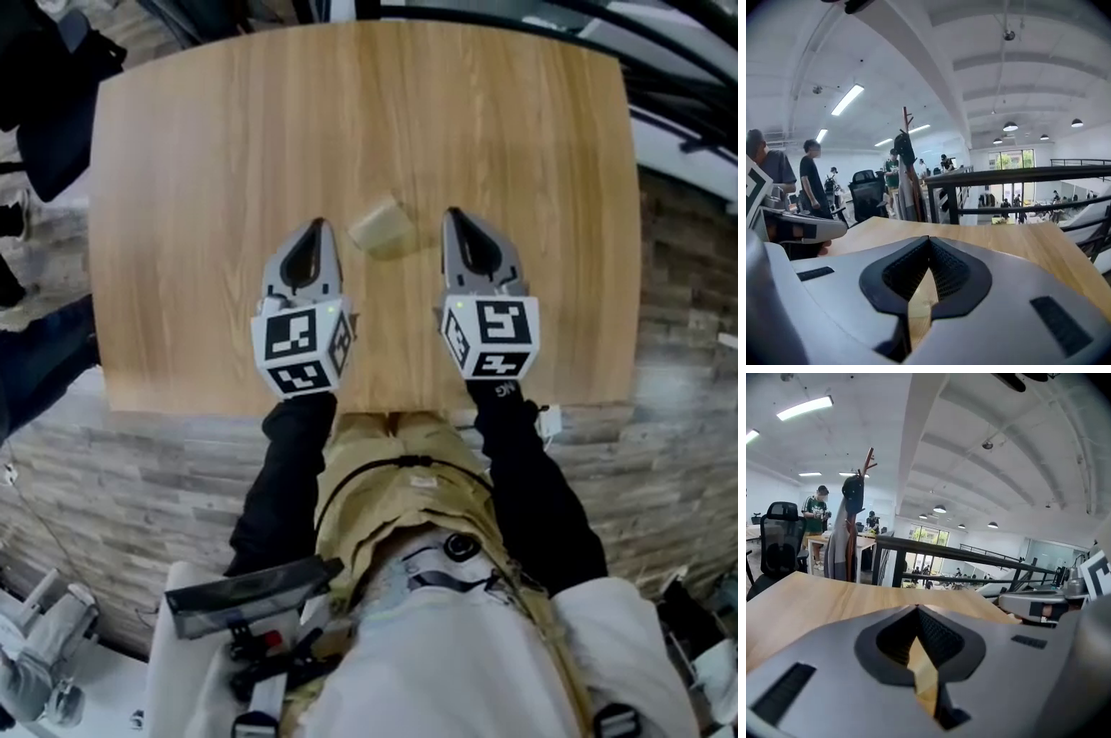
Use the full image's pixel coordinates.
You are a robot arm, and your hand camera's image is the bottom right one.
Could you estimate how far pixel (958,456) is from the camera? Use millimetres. 2447 millimeters.
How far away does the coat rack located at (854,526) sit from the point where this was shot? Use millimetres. 696 millimeters.
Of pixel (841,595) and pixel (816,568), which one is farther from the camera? Pixel (816,568).
